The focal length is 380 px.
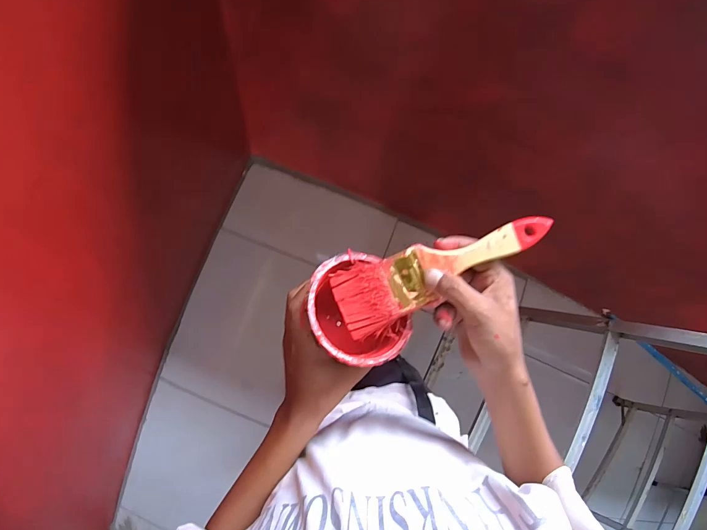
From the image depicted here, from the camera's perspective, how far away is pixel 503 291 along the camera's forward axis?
0.297m

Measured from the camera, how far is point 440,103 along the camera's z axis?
0.795 m

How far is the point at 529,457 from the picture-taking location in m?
0.305

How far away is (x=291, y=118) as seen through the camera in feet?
3.334

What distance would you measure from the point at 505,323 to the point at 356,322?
121 millimetres

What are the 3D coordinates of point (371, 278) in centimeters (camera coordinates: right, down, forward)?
(1.4, 1.0, 30.8)

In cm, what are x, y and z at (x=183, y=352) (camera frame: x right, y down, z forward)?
(-59.3, 29.9, 121.2)

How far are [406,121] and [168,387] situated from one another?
1.148m

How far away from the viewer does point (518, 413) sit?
30.1cm

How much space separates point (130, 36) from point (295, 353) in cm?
59.9

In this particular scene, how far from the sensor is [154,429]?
113.8 cm

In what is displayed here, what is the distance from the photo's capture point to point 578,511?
230mm

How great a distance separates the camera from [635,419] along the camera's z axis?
1.228 meters

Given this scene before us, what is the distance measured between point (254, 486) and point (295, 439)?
7.4 cm

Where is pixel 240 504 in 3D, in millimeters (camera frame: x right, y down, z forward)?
(-116, 253, 332)

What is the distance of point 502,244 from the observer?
0.980ft

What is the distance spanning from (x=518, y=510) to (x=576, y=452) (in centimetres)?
52.6
